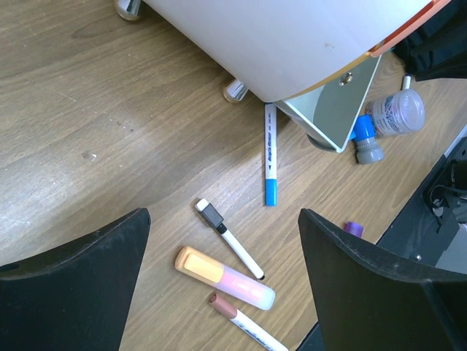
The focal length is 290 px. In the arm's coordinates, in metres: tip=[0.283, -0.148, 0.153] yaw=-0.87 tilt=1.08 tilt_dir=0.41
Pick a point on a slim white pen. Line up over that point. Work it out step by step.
Slim white pen: pixel (203, 206)
Going straight down, the gripper lands at: (162, 216)
Gap right in the image ≈ 0.038 m
Gap up in the image ≈ 0.010 m
Image right, in the arm's axes = (cos(yaw), sin(yaw)) = (cos(-0.87), sin(-0.87)) = (0.645, -0.764)
Image up, in the arm's axes = (-sin(yaw), cos(yaw)) = (0.764, 0.645)
Move = gap right × image right + gap up × image up = 0.038 × (0.645, -0.764) + 0.010 × (0.764, 0.645) = (0.032, -0.023) m
Goal = tip + move = (0.283, -0.148) + (0.032, -0.023) = (0.315, -0.171) m
Distance to move = √(0.032² + (-0.023)²) = 0.039 m
Lined up before moving (within 0.02 m)? 0.039 ≥ 0.02, so no
